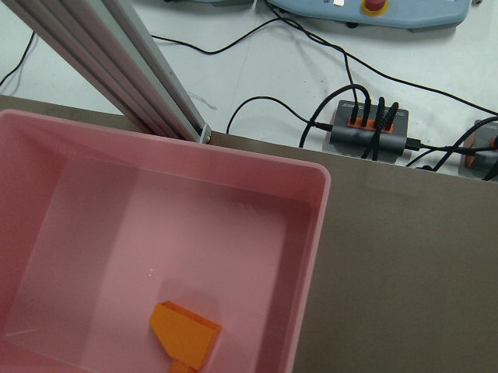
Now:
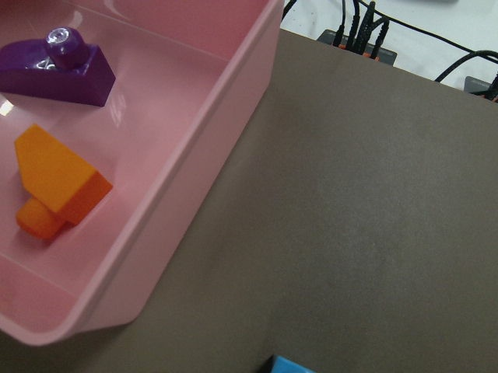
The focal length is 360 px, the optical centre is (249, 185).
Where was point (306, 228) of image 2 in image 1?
[374, 331]
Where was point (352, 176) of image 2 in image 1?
[399, 279]
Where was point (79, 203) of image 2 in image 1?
[208, 353]
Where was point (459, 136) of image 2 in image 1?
[479, 223]
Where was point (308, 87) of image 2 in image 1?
[346, 204]
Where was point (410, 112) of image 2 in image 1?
[434, 209]
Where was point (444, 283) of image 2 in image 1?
[486, 355]
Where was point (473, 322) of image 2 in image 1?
out of view
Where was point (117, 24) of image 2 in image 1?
[178, 179]
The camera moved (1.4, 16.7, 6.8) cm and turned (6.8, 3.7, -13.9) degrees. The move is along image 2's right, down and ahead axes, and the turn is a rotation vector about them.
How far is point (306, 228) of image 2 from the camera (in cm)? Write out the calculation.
Match in image 1: (374, 331)
Lens distortion: small
With the camera's turn undone = (374, 331) rotated by (-6.8, -3.7, 13.9) degrees = (310, 405)
Parallax in y = 405 - 228 = 177 px
Pixels from centre = 405 - 185 = 220 px
Depth = (focal length · move down - pixels from centre · move ahead) / parallax = (360 · 16.7 - 220 · 6.8) / 177 = (6012 - 1496) / 177 = 4516 / 177 = 25.5 cm
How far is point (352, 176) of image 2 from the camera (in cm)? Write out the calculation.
Match in image 1: (399, 279)
Lens distortion: small
With the camera's turn undone = (399, 279) rotated by (-6.8, -3.7, 13.9) degrees = (346, 355)
Parallax in y = 355 - 176 = 179 px
Pixels from centre = 355 - 185 = 170 px
Depth = (focal length · move down - pixels from centre · move ahead) / parallax = (360 · 16.7 - 170 · 6.8) / 179 = (6012 - 1156) / 179 = 4856 / 179 = 27.1 cm
